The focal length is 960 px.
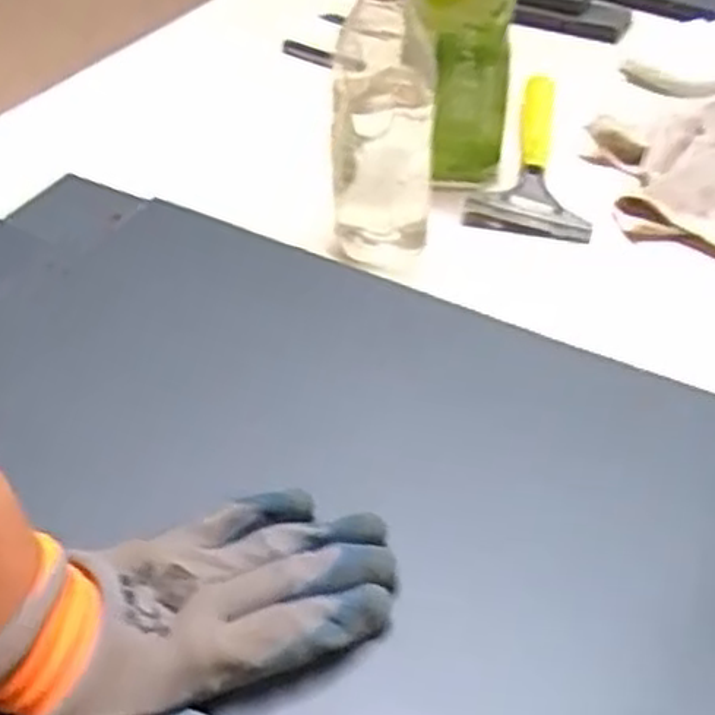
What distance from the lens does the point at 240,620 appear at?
39.7 cm

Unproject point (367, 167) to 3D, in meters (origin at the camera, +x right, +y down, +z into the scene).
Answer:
(0.008, -0.149, 0.751)

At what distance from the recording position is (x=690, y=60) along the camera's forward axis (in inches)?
36.75

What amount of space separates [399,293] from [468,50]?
0.228 metres

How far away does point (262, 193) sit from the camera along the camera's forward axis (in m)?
1.265

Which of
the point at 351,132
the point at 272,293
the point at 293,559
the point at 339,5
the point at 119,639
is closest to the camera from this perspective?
the point at 119,639

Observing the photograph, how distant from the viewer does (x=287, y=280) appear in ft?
2.079

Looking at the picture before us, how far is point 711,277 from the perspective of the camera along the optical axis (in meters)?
0.722

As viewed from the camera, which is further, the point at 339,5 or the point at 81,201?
the point at 339,5

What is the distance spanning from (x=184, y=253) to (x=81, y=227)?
8.9cm

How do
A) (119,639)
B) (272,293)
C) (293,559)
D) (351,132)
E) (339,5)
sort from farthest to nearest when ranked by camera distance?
1. (339,5)
2. (351,132)
3. (272,293)
4. (293,559)
5. (119,639)

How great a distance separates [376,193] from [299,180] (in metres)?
0.413

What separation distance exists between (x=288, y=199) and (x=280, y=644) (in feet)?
2.926

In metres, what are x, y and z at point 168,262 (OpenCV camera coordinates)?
(-0.131, -0.066, 0.661)

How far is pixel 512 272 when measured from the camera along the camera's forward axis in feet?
2.502

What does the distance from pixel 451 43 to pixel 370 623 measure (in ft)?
1.590

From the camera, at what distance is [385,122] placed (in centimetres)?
69.7

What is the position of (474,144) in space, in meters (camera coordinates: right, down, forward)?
(0.095, -0.174, 0.786)

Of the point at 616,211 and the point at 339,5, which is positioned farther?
the point at 339,5

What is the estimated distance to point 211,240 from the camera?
65.9cm

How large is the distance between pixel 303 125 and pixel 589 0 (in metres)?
0.335

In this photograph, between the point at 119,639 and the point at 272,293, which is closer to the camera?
the point at 119,639

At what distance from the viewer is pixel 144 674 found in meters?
0.378
